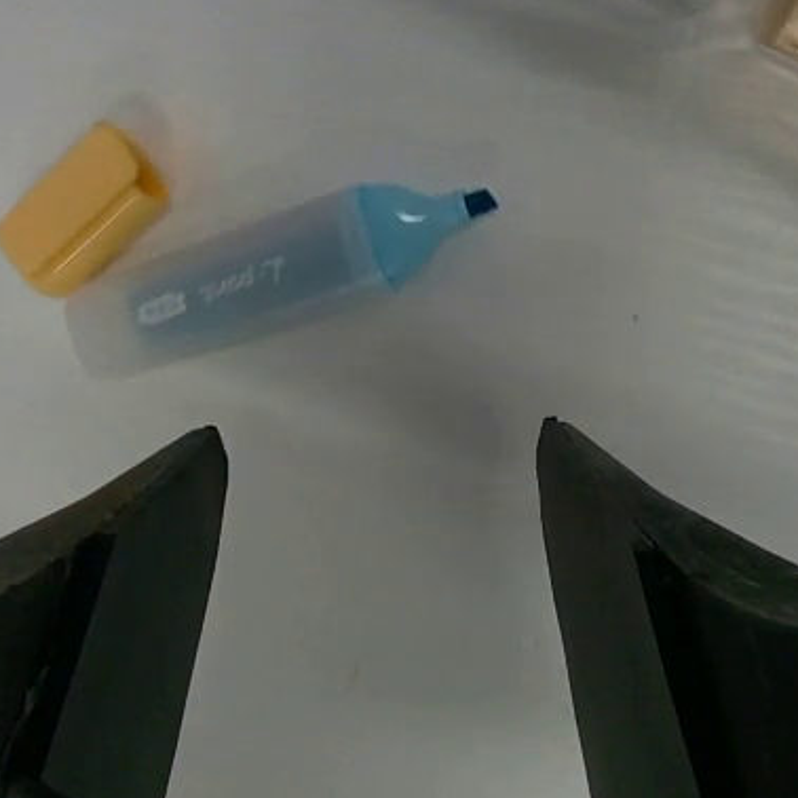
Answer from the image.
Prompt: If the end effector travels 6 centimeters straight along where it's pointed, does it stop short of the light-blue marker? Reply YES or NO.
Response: NO

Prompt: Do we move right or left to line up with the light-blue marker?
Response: left

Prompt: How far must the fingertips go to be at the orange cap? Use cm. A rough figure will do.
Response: 9

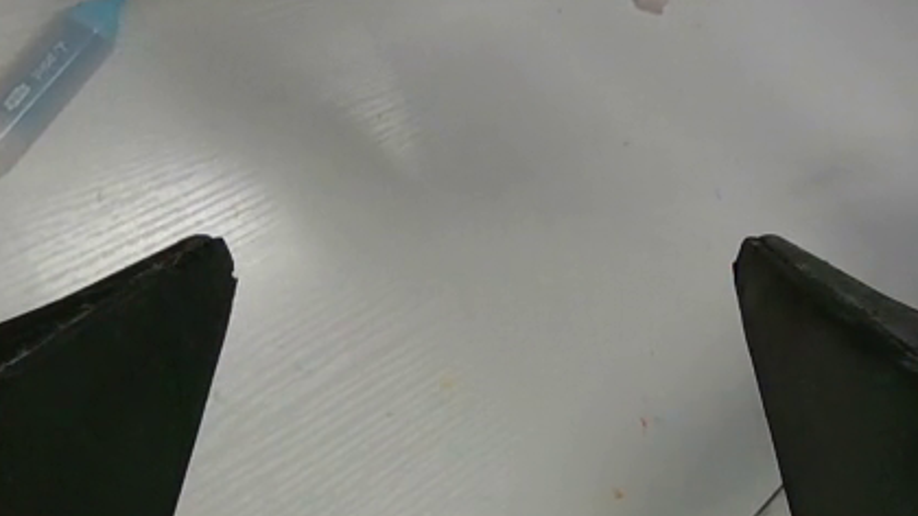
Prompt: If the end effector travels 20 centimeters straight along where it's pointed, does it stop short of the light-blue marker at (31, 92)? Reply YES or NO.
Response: NO

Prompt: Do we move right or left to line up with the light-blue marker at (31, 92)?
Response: left

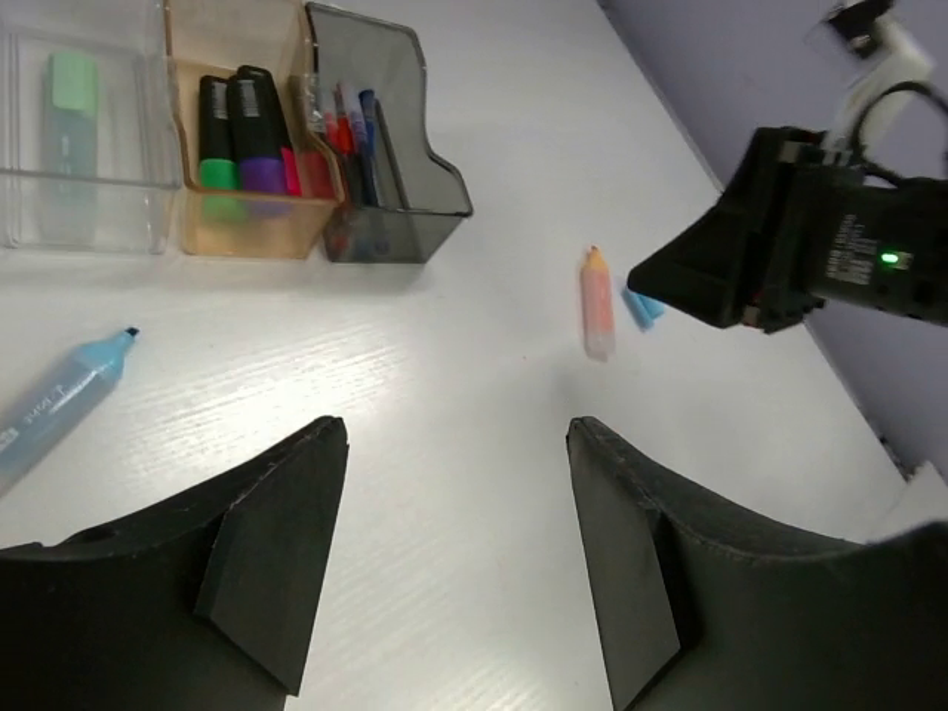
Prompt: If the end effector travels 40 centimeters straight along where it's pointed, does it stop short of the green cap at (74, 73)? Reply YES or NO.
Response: NO

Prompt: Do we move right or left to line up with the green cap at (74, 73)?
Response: left

